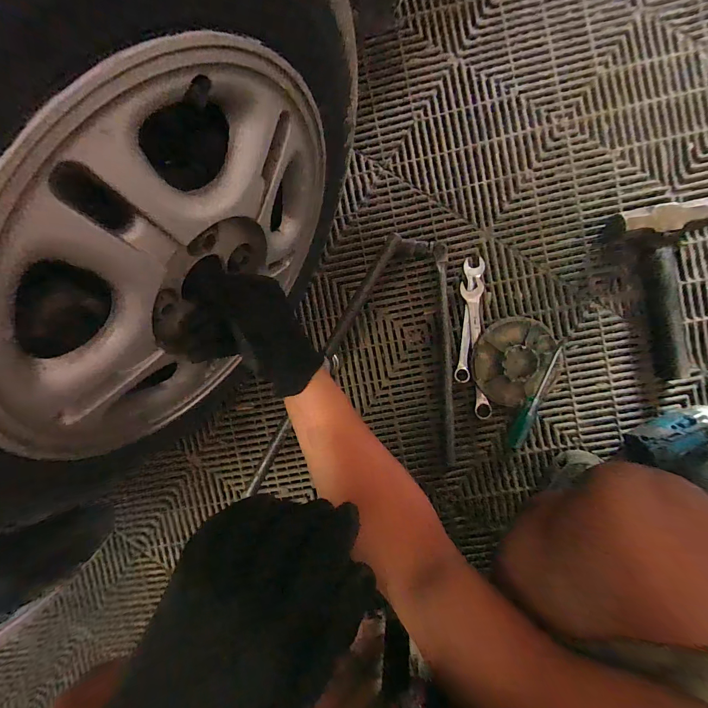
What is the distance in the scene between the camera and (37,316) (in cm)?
25.7

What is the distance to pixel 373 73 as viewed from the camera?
56.9 cm

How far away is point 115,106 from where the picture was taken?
0.180m

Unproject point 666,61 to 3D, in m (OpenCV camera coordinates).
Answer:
(0.455, -0.426, 0.510)

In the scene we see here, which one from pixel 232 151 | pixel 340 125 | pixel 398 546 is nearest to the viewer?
pixel 232 151

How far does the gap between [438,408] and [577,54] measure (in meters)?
0.581

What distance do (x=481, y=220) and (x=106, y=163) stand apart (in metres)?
0.520

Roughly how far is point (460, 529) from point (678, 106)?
714mm

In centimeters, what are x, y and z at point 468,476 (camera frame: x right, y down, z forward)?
(19.0, 20.3, 57.9)

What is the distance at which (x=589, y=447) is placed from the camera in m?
0.586

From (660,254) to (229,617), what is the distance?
672 millimetres

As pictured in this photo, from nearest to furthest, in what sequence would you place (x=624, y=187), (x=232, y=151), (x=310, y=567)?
(x=310, y=567) < (x=232, y=151) < (x=624, y=187)

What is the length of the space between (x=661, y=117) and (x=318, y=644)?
0.760 meters

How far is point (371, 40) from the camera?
0.564 metres

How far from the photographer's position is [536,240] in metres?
0.563

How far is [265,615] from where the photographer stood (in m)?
0.193

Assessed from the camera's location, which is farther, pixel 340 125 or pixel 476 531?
pixel 476 531

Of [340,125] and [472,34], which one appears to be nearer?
[340,125]

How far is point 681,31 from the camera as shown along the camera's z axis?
19.93 inches

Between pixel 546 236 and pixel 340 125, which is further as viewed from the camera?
pixel 546 236

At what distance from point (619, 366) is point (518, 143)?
0.387 meters

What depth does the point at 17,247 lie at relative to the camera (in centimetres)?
17.9

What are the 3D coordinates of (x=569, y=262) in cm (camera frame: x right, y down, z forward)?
(34.8, -14.8, 56.6)
